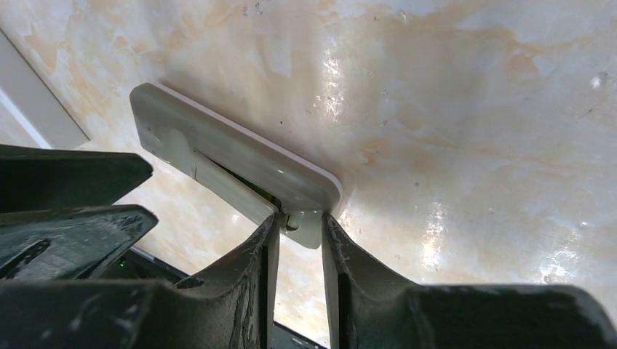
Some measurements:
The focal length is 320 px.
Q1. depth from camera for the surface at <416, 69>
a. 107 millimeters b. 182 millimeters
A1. a. 107 millimeters

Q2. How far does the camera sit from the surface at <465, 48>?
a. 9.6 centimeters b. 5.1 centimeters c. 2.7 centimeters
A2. a. 9.6 centimeters

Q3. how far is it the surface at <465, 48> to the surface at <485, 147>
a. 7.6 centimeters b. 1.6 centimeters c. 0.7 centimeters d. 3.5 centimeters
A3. d. 3.5 centimeters

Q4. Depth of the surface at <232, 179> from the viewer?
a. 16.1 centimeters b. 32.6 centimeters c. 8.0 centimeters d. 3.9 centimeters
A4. a. 16.1 centimeters

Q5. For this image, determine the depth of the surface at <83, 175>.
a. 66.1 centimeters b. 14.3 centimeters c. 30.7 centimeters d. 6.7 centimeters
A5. b. 14.3 centimeters

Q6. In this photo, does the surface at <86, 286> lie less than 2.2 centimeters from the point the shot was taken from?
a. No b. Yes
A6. a. No

